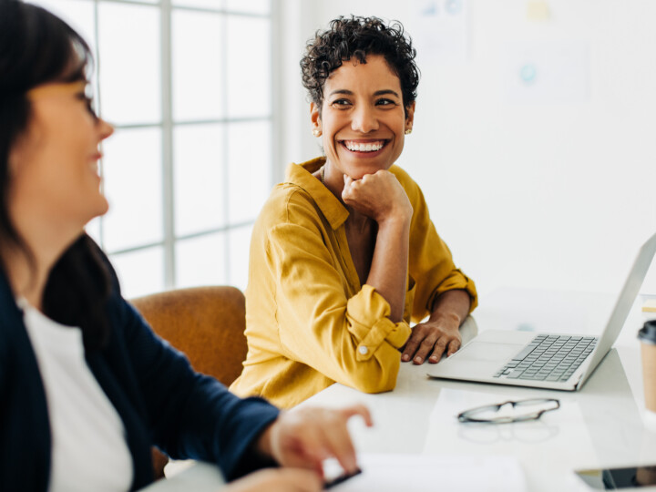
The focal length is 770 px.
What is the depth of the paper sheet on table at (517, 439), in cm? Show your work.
Edges: (428, 422), (591, 439)
Physical size ≈ 22.7 cm
Size in pixels = sqrt((591 - 428)^2 + (439 - 422)^2) = 164 px
Distance from the camera = focal length * physical size / size in pixels = 770 * 22.7 / 164 = 106.6 cm
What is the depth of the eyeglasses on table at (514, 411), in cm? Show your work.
Edges: (456, 417), (559, 407)
Physical size ≈ 15.4 cm
Size in pixels = sqrt((559 - 456)^2 + (417 - 407)^2) = 103 px
Distance from the camera = focal length * physical size / size in pixels = 770 * 15.4 / 103 = 115.1 cm
